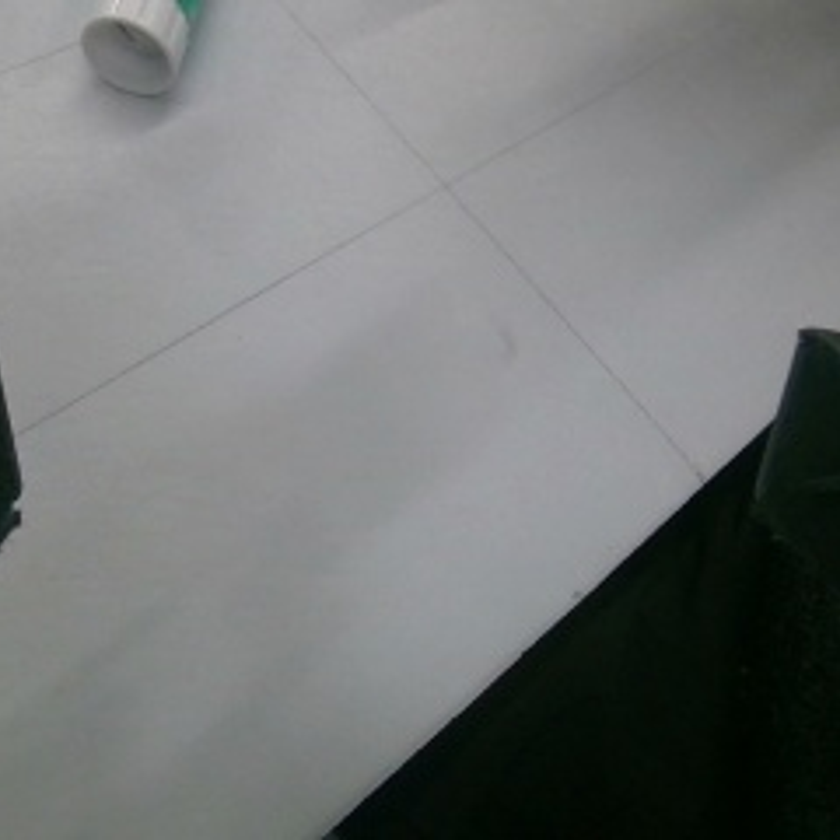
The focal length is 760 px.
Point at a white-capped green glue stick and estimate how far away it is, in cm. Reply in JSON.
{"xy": [131, 61], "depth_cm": 20.1}
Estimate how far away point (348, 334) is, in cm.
19.4
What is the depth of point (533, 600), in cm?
17.8
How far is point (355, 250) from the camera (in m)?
0.204
